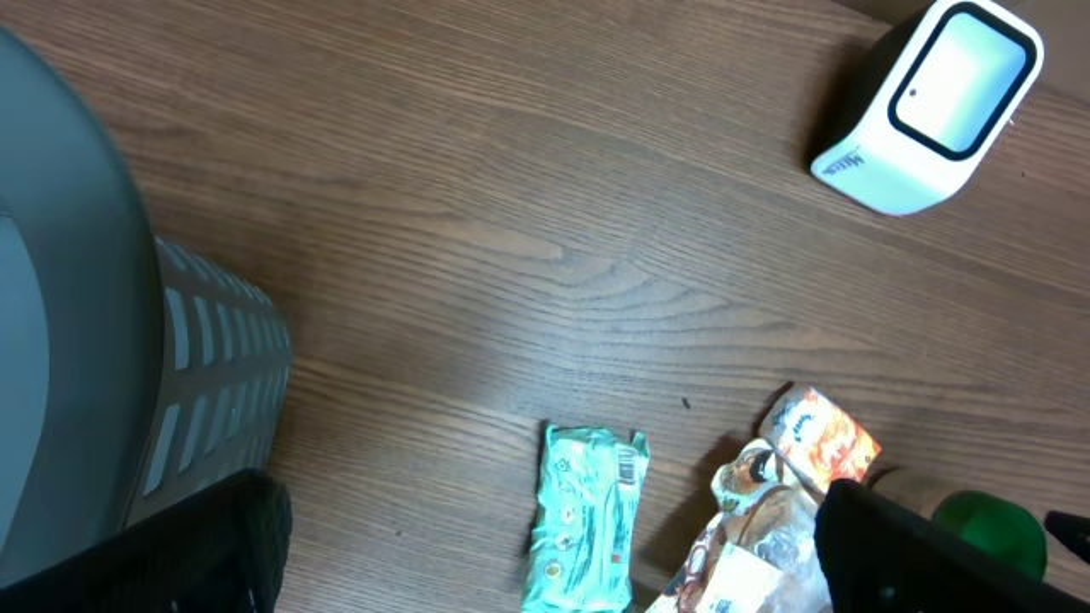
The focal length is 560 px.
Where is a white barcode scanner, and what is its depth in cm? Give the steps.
Pixel: (951, 67)
Edges: (865, 63), (990, 145)
Span in the image = sqrt((990 - 865)^2 + (145 - 63)^2) = 149 px
Physical span ≈ 10.2 cm
Distance from the camera = focal length * physical span / span in the image = 560 * 10.2 / 149 = 38.3 cm
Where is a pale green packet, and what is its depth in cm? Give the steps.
Pixel: (591, 465)
Edges: (538, 517), (633, 529)
Span in the image = sqrt((633 - 538)^2 + (529 - 517)^2) = 96 px
Physical span ≈ 6.3 cm
Distance from the camera = focal length * physical span / span in the image = 560 * 6.3 / 96 = 36.8 cm
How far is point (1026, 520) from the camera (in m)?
0.349
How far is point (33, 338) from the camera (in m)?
0.093
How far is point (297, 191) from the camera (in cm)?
37.0
